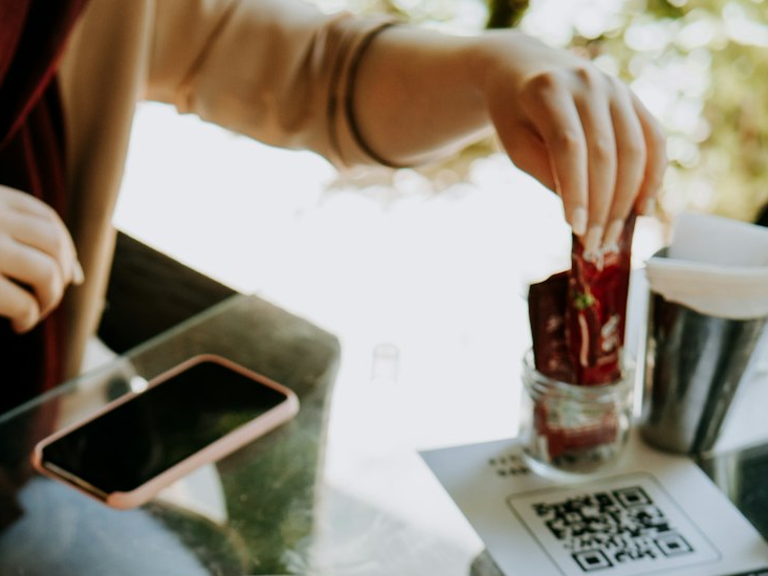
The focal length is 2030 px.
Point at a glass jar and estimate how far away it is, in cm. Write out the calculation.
Position in the image: (573, 421)
Edges: (521, 427), (632, 416)
Apparent size = √((632 − 521)² + (427 − 416)²) = 112 px
Physical size ≈ 6.0 cm
Depth = focal length × physical size ÷ apparent size = 2030 × 6.0 ÷ 112 = 108.8 cm
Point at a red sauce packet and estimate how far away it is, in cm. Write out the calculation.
Position in the image: (583, 316)
Edges: (562, 381), (631, 214)
Apparent size = √((631 − 562)² + (381 − 214)²) = 181 px
Physical size ≈ 9.5 cm
Depth = focal length × physical size ÷ apparent size = 2030 × 9.5 ÷ 181 = 106.5 cm
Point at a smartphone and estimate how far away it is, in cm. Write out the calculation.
Position in the image: (165, 432)
Edges: (46, 473), (285, 386)
Apparent size = √((285 − 46)² + (473 − 386)²) = 254 px
Physical size ≈ 14.0 cm
Depth = focal length × physical size ÷ apparent size = 2030 × 14.0 ÷ 254 = 111.9 cm
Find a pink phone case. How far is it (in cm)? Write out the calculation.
Position in the image: (191, 460)
Edges: (49, 475), (292, 395)
Apparent size = √((292 − 49)² + (475 − 395)²) = 256 px
Physical size ≈ 14.0 cm
Depth = focal length × physical size ÷ apparent size = 2030 × 14.0 ÷ 256 = 111.0 cm
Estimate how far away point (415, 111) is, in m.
1.267
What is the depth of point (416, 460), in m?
1.121
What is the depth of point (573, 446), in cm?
109.1
